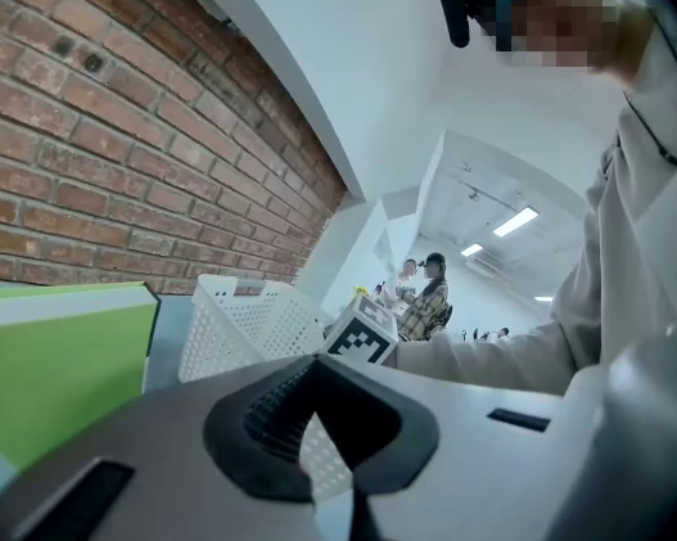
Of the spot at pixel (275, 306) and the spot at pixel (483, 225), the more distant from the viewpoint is the spot at pixel (483, 225).
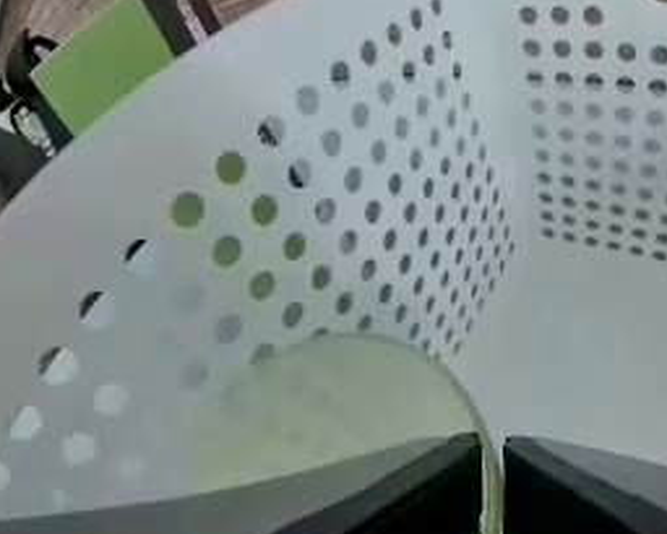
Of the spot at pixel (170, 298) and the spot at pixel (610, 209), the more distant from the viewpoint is the spot at pixel (610, 209).
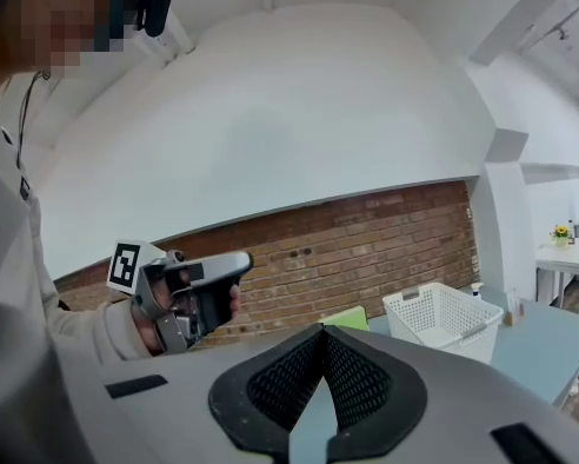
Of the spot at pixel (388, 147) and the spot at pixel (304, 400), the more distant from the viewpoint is the spot at pixel (388, 147).
